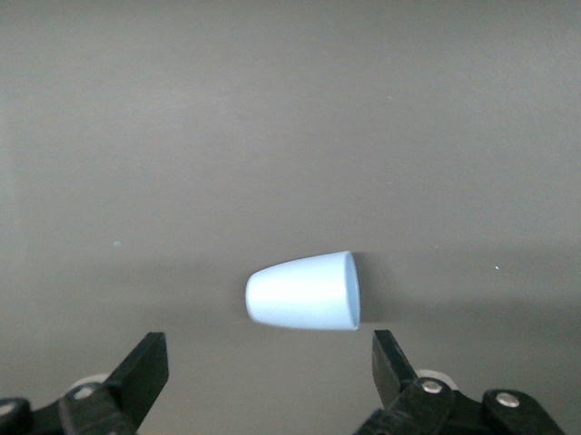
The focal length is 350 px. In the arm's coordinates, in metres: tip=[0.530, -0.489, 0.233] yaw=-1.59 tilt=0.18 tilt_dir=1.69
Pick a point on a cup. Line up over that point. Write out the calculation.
Cup: at (305, 294)
Where the gripper would land: (318, 261)
Gap right in the picture ≈ -0.009 m
Gap up in the picture ≈ -0.026 m
Picture right, in the arm's axes = (cos(yaw), sin(yaw)) = (cos(-1.59), sin(-1.59)) = (-0.019, -1.000)
Picture up, in the arm's axes = (-sin(yaw), cos(yaw)) = (1.000, -0.019)
Move = gap right × picture right + gap up × picture up = -0.009 × (-0.019, -1.000) + (-0.026) × (1.000, -0.019) = (-0.026, 0.009) m
New position = tip + move = (0.530, -0.489) + (-0.026, 0.009) = (0.504, -0.480) m
Length of the move = √((-0.026)² + 0.009²) = 0.028 m
Lined up before moving (within 0.02 m)? 0.028 ≥ 0.02, so no
